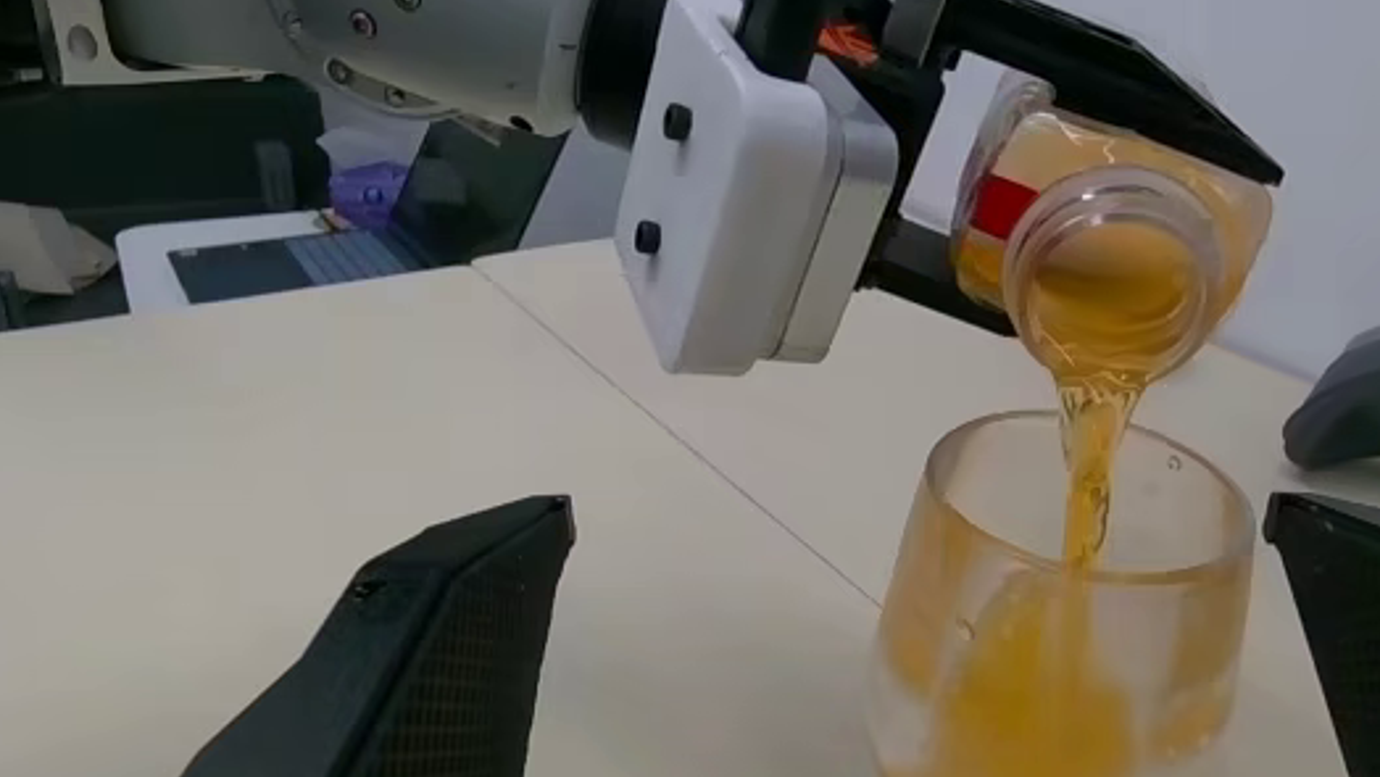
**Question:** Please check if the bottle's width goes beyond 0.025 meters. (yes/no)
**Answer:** yes

